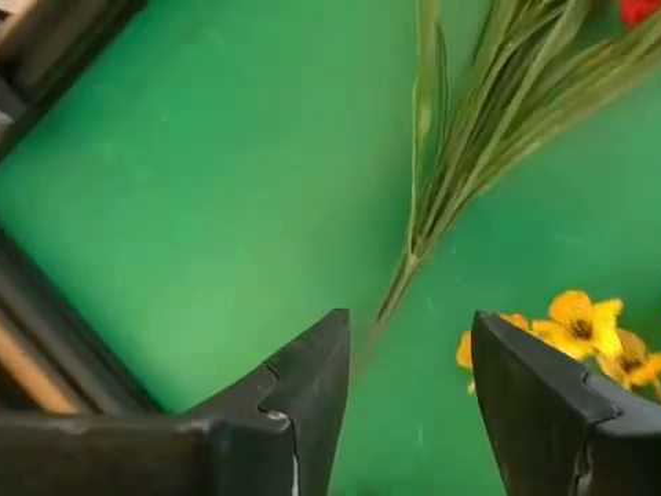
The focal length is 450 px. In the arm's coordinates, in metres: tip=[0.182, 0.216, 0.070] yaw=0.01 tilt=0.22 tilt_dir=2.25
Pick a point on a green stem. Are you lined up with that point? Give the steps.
Green stem: at (402, 269)
Spot straight below the gripper: (423, 265)
Error right in the picture ~ -0.008 m
Error up in the picture ~ -0.002 m
Picture right, in the arm's axes = (cos(yaw), sin(yaw)) = (cos(0.01), sin(0.01)) = (1.000, 0.010)
Picture up, in the arm's axes = (-sin(yaw), cos(yaw)) = (-0.010, 1.000)
Move = error right * picture right + error up * picture up = -0.008 * (1.000, 0.010) + (-0.002) * (-0.010, 1.000) = (-0.008, -0.002) m
Goal = tip + move = (0.182, 0.216) + (-0.008, -0.002) = (0.174, 0.214) m
Distance to move = sqrt((-0.008)**2 + (-0.002)**2) = 0.008 m
Lined up (within 0.02 m)? 0.008 < 0.02, so yes
